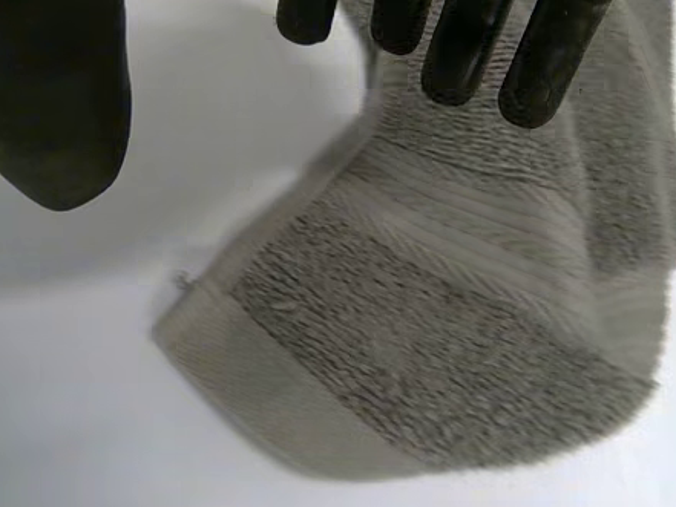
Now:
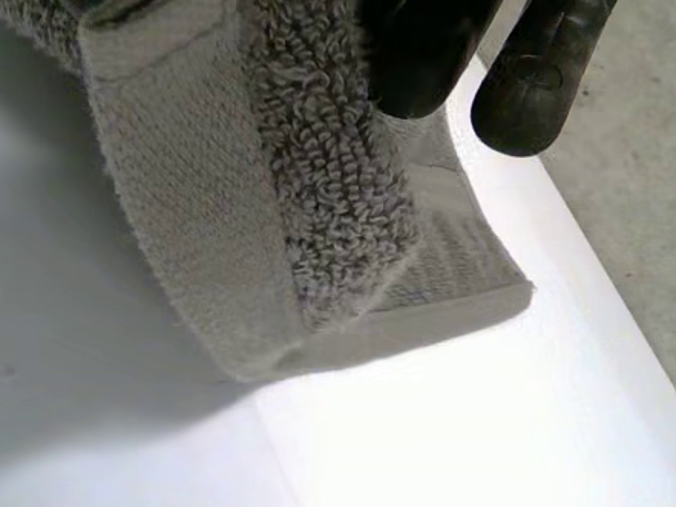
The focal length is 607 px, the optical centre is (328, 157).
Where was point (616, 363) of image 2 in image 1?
out of view
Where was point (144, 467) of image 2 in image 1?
[558, 481]
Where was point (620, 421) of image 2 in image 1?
out of view
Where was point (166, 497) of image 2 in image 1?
[569, 504]
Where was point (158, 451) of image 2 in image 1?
[564, 470]
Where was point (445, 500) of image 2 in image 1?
out of view
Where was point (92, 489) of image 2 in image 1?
[534, 490]
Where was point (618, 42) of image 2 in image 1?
out of view
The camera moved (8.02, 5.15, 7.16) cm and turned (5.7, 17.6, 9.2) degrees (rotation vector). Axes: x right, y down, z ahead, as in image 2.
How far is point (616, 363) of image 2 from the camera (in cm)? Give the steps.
Same point in image 1: out of view, so can't triangulate
Depth by eye: about 49.4 cm
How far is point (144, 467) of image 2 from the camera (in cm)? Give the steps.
Same point in image 1: (558, 481)
Lens distortion: small
Without the rotation = (558, 481) rotated by (-5.7, -17.6, -9.2) degrees = (420, 507)
Shift in x = 420 - 144 = 276 px
Pixels from centre = 420 - 328 = 92 px
Depth = (focal length * move right - pixels from centre * move ahead) / shift = (607 * 8.02 - 92 * 7.16) / 276 = (4868.14 - 658.72) / 276 = 4209.42 / 276 = 15.3 cm
